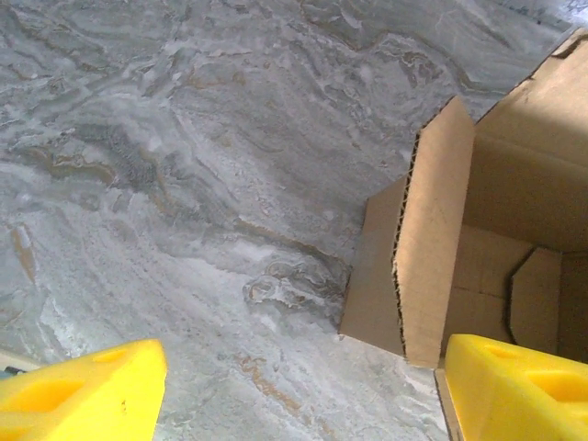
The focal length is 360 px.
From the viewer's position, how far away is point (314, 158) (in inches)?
14.34

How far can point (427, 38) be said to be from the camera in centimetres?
43.1

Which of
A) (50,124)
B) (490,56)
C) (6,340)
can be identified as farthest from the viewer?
(490,56)

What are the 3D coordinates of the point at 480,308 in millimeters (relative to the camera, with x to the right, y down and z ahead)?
(182, 87, 356)

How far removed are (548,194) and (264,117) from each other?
0.837 ft

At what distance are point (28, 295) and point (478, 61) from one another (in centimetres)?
53.0

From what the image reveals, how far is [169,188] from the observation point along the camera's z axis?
0.329 metres

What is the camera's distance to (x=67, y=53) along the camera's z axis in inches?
13.34

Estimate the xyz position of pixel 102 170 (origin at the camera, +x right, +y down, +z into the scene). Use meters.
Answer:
(-0.175, -0.045, 0.320)

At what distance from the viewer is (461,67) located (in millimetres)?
431

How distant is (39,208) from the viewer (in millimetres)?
303

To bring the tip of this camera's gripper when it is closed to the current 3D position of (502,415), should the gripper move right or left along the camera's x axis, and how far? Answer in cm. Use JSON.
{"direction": "right", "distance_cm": 3.7}

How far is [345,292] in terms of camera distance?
1.112 feet

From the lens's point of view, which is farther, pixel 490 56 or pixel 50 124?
pixel 490 56

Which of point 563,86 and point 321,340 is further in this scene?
point 321,340

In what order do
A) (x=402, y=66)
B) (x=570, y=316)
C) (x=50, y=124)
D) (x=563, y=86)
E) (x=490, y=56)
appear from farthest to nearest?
(x=490, y=56) > (x=402, y=66) > (x=570, y=316) > (x=50, y=124) > (x=563, y=86)

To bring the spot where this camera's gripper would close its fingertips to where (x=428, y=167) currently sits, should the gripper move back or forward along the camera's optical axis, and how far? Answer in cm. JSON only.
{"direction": "forward", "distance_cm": 5.6}

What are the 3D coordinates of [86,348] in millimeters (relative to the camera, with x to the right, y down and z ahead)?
(-170, 102, 286)

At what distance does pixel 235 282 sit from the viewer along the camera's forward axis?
321mm

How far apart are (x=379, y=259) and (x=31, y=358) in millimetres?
281

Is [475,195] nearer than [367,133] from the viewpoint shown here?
Yes

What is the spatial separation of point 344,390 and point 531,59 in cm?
46.2

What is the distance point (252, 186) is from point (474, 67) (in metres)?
0.314

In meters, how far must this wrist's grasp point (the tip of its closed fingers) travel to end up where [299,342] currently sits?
0.238

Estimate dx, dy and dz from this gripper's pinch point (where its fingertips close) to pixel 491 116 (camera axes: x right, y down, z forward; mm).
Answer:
(101, -91, 97)

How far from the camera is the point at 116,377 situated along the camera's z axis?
0.232ft

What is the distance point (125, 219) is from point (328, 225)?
0.184 m
